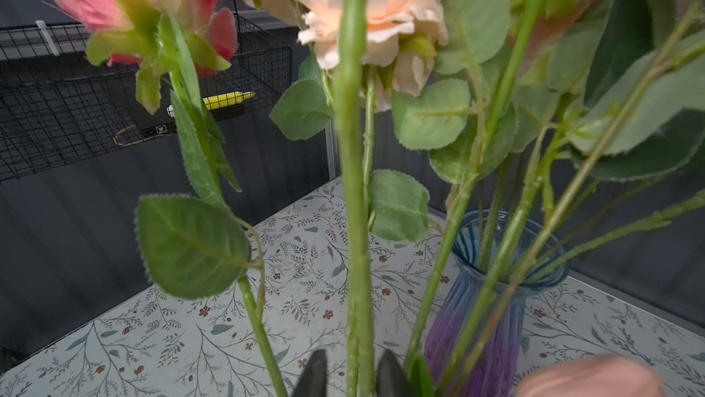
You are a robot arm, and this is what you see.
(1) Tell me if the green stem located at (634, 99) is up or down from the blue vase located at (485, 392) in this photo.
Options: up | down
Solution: up
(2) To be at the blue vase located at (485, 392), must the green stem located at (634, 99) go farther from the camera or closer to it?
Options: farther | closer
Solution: farther
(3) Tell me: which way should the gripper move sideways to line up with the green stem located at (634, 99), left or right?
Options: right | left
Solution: right
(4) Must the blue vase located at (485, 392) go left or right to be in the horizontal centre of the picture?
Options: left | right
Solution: left
